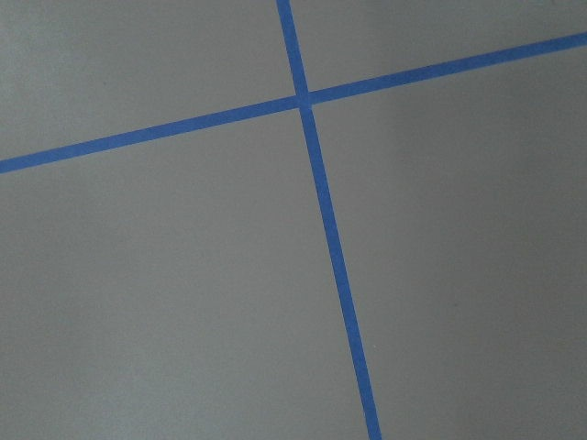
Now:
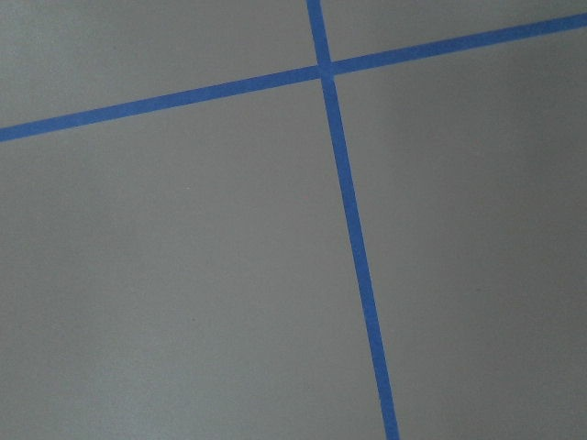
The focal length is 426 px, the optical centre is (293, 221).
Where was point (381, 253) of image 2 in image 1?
[361, 271]
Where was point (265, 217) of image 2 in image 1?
[250, 240]
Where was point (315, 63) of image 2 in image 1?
[294, 94]
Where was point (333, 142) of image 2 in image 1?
[312, 167]
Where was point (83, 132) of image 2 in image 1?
[75, 163]
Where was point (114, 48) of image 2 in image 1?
[103, 83]
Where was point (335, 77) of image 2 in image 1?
[312, 106]
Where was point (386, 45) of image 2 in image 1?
[360, 75]
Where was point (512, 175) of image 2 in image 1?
[483, 194]
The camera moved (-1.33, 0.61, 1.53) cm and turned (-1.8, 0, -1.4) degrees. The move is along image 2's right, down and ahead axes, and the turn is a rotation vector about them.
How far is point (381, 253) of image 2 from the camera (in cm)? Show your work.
Same point in image 1: (361, 271)
Lens distortion: small
Without the rotation = (361, 271) rotated by (1.8, 0, 1.4) degrees = (360, 259)
Disparity in x = 360 - 381 = -21 px
Pixels from centre = 360 - 293 = 67 px
Depth = (focal length * move right - pixels from centre * move ahead) / disparity = (426 * (-1.33) - 67 * 1.53) / (-21) = (-566.58 - 102.51) / (-21) = -669.09 / (-21) = 31.9 cm
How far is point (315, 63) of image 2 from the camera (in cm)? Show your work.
Same point in image 1: (294, 94)
Lens distortion: small
Without the rotation = (294, 94) rotated by (1.8, 0, 1.4) degrees = (297, 79)
Disparity in x = 297 - 315 = -18 px
Pixels from centre = 297 - 293 = 4 px
Depth = (focal length * move right - pixels from centre * move ahead) / disparity = (426 * (-1.33) - 4 * 1.53) / (-18) = (-566.58 - 6.12) / (-18) = -572.7 / (-18) = 31.8 cm
